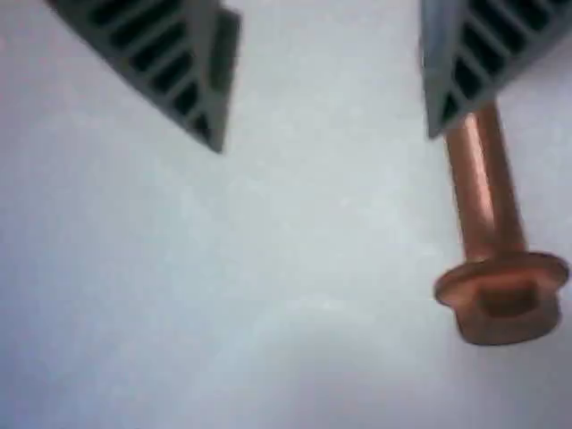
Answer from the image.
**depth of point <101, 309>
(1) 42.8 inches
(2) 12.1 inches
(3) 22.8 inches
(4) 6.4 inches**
4

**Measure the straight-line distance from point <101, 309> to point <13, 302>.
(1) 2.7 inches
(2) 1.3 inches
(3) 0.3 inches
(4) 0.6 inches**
2

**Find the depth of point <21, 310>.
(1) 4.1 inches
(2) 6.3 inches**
2

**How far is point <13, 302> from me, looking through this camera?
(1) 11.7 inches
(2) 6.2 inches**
2

